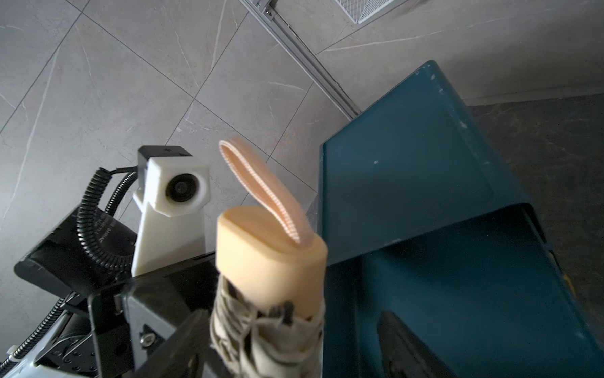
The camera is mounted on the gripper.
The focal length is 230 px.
Of the spot at x=320, y=51 and the spot at x=314, y=166, the camera is closer to the spot at x=320, y=51.
Weighing the spot at x=384, y=202 against the spot at x=451, y=23 for camera distance, the nearer is the spot at x=384, y=202.
Checking the spot at x=175, y=377 against the spot at x=322, y=35, the one with less depth is the spot at x=175, y=377.
The range from the camera to the spot at x=223, y=135 is 62.6 cm.
